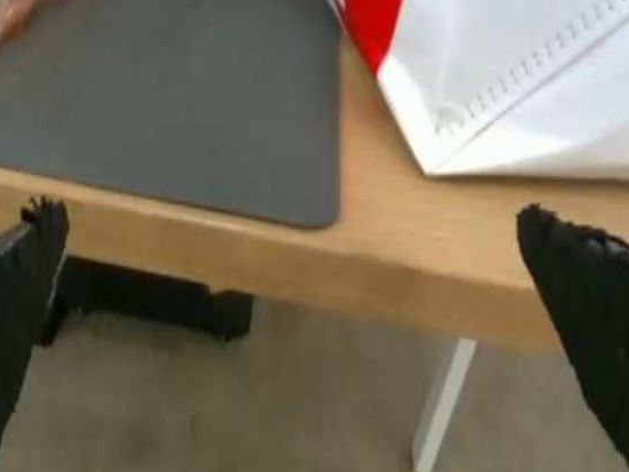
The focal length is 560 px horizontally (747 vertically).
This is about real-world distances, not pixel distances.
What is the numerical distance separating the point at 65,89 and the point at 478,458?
3.924ft

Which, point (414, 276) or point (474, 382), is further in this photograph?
point (474, 382)

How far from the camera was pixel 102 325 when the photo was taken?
4.117 ft

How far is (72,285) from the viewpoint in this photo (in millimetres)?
1220

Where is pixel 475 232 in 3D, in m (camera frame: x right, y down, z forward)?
(0.068, -0.001, 0.249)

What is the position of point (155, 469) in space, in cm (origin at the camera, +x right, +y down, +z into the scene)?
(-31.5, 34.4, 106.7)

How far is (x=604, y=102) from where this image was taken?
0.26m

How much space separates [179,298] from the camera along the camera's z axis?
124.3 cm

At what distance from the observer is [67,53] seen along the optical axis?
0.932 ft

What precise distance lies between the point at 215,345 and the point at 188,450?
8.90 inches

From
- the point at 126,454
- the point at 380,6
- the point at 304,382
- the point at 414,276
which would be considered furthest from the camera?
the point at 304,382

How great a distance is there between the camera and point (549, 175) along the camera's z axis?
27.6 cm

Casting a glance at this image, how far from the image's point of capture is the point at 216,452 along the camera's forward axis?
1.12 metres

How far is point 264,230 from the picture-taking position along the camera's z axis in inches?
8.69

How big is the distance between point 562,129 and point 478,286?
2.97 inches

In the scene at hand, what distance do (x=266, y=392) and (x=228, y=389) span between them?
0.278ft

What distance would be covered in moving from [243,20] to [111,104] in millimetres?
127

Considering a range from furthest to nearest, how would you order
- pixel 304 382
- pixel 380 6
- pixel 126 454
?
pixel 304 382 > pixel 126 454 > pixel 380 6

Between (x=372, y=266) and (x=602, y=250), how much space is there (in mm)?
123

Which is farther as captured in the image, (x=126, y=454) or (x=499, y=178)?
(x=126, y=454)

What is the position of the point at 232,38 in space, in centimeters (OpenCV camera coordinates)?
(-5.1, -9.1, 33.5)

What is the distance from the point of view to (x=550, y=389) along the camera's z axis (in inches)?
57.48
